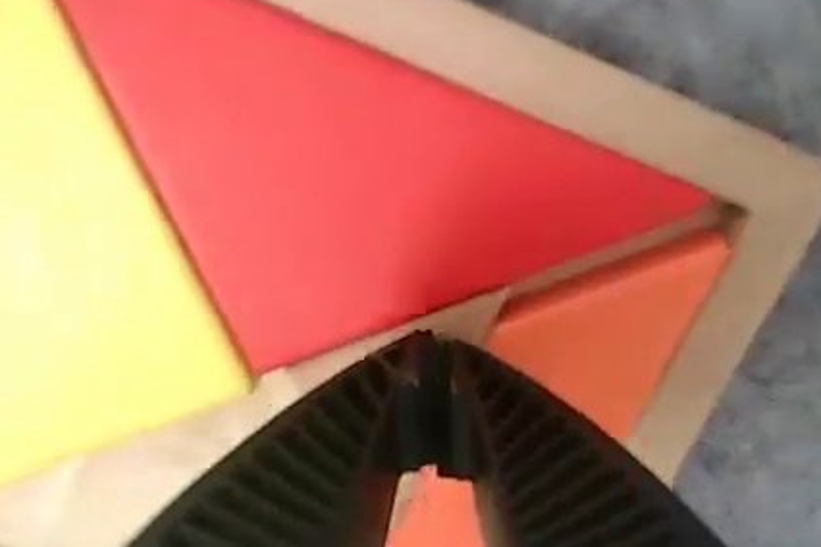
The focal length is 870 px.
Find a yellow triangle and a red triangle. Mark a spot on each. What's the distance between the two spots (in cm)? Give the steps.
Yellow triangle: pixel (60, 332), depth ≈ 12.4 cm
Red triangle: pixel (347, 193), depth ≈ 11.8 cm
Difference across the image ≈ 4.6 cm
Depth difference = 12.4 - 11.8 = 0.6 cm
Total distance = sqrt(difference across the image^2 + depth difference^2) = sqrt(4.6^2 + 0.6^2) = 4.6 cm
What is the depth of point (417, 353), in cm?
11.6
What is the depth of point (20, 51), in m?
0.113
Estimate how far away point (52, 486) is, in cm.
14.1
